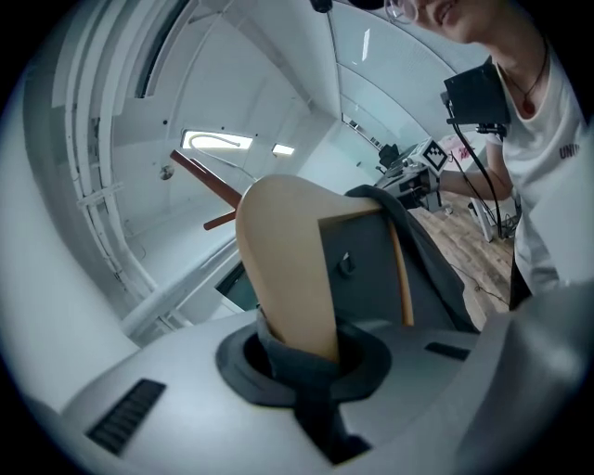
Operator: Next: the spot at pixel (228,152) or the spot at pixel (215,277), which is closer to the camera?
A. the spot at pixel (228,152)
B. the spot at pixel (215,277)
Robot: B
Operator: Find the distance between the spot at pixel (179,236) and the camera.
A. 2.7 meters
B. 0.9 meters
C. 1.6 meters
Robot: C
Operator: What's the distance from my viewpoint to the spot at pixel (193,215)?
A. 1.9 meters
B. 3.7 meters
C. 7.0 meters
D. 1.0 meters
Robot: A
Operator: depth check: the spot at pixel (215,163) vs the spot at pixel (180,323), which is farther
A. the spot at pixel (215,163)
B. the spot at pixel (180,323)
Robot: A
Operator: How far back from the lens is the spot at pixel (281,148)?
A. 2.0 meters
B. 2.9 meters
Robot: B
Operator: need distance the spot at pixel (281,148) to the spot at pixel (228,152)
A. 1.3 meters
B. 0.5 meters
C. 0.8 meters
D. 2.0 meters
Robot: A
